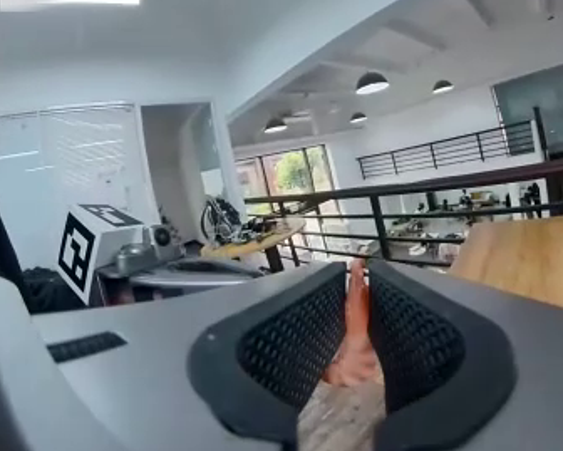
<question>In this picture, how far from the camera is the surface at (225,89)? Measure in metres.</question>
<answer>Close to 2.985 m.</answer>
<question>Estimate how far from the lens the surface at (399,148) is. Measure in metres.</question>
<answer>About 6.608 m from the camera.</answer>
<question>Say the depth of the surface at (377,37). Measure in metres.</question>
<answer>Approximately 3.630 m.</answer>
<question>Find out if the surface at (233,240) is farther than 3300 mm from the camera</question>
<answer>no</answer>
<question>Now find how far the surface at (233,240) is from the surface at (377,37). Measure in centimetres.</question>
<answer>Estimated: 440.6 cm.</answer>
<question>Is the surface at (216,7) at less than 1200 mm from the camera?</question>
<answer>no</answer>
